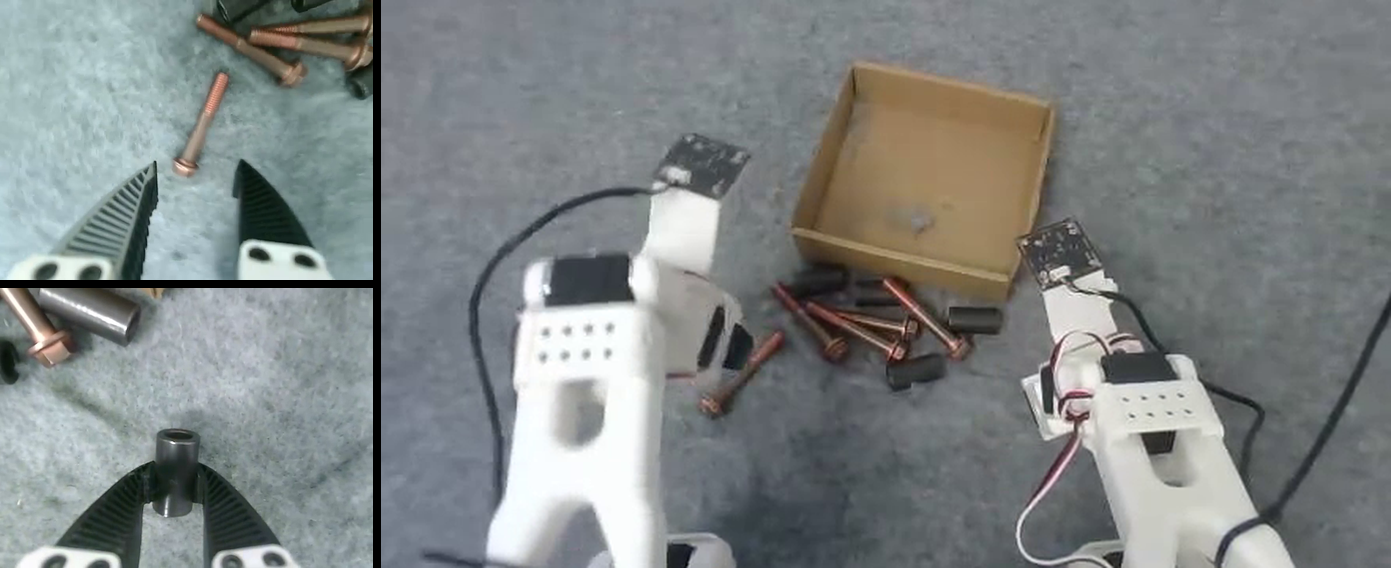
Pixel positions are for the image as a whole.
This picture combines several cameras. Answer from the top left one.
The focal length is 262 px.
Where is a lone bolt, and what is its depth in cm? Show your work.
Pixel: (201, 126)
Edges: (180, 174), (228, 77)
Apparent span = √((228 - 180)² + (174 - 77)²) = 108 px
Physical span ≈ 7.5 cm
Depth = focal length × physical span / apparent span = 262 × 7.5 / 108 = 18.2 cm
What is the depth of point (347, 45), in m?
0.157
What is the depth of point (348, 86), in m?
0.170
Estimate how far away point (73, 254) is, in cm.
7.9
